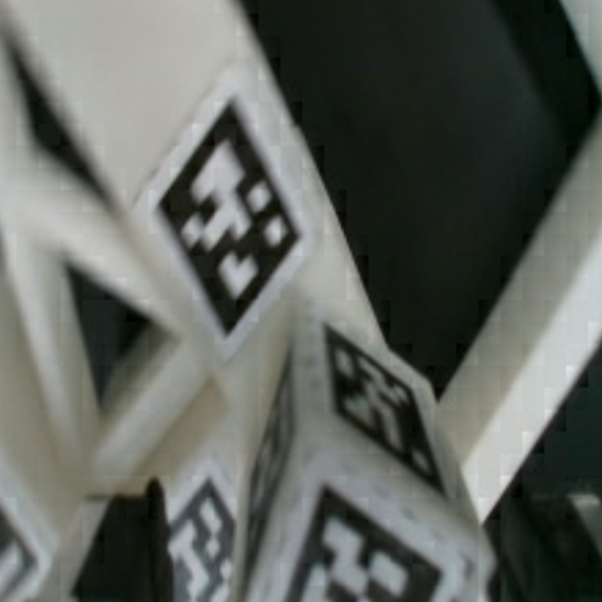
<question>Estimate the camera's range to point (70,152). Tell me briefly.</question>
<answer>From the viewpoint of this photo, point (70,152) is 6.8 in away.</answer>
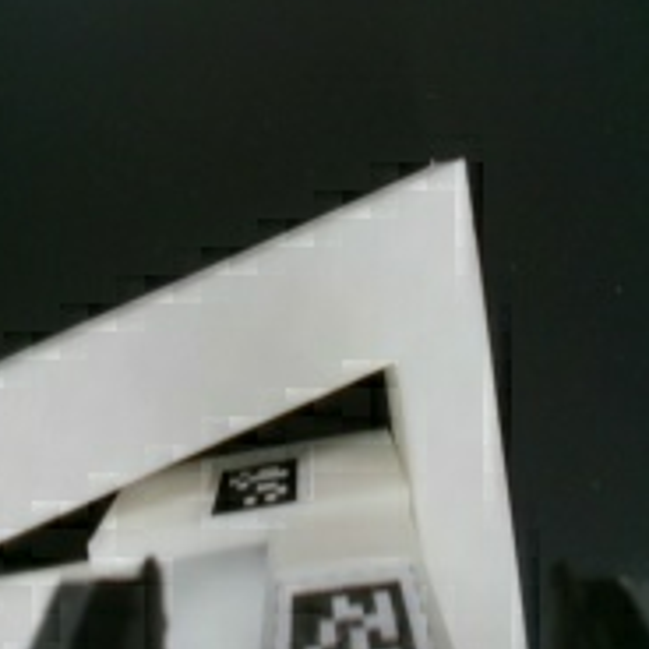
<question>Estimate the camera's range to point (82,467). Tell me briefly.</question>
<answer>From the viewpoint of this photo, point (82,467) is 4.7 in away.</answer>
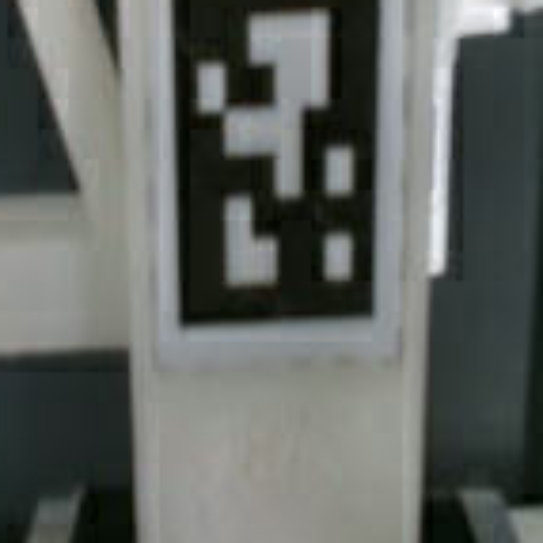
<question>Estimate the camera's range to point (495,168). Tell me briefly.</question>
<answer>From the viewpoint of this photo, point (495,168) is 11.2 in away.</answer>
